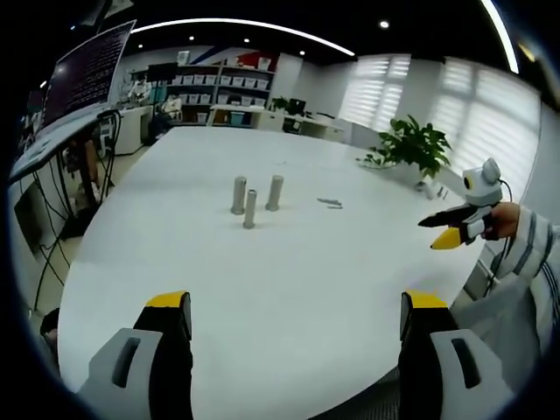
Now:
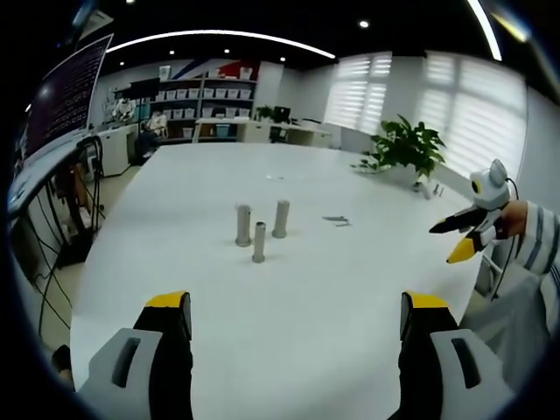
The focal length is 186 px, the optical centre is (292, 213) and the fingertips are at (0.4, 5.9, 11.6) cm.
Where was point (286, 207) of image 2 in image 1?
[280, 183]
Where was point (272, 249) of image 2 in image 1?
[263, 218]
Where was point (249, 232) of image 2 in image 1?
[243, 201]
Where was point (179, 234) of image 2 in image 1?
[181, 201]
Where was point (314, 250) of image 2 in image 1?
[302, 224]
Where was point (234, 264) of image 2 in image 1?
[225, 229]
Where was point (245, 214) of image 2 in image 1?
[241, 185]
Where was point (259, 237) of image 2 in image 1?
[250, 204]
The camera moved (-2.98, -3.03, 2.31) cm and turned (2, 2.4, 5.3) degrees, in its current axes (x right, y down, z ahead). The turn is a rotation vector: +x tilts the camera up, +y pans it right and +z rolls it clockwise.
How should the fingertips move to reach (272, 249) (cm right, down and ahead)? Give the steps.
Same point in image 1: (263, 218)
Lens distortion: too large to triangulate
Estimated depth ≈ 29.2 cm
Right of the camera ≈ -3.2 cm
Down from the camera ≈ 5.8 cm
Offset = (right, down, depth) - fingertips = (-3.2, 5.8, 29.2) - (0.4, 5.9, 11.6) = (-3.6, -0.1, 17.6) cm
Between the fingers? no
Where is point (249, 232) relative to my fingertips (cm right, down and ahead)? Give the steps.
Same point in image 1: (243, 201)
Lens distortion: small
Without the rotation = (243, 201) rotated by (-2, -2.4, -5.3) degrees = (234, 212)
Shift in y = 212 - 232 = -20 px
Pixels from centre = 212 - 213 = -1 px
Depth = (focal length × move down - pixels from centre × move ahead) / shift = (186 × (-3.03) - (-1) × 2.31) / (-20) = (-563.58 - (-2.31)) / (-20) = -561.27 / (-20) = 28.1 cm
Right of the camera ≈ -6.7 cm
Down from the camera ≈ 2.9 cm
Offset = (right, down, depth) - fingertips = (-6.7, 2.9, 28.1) - (0.4, 5.9, 11.6) = (-7.1, -3.0, 16.5) cm
Between the fingers? no
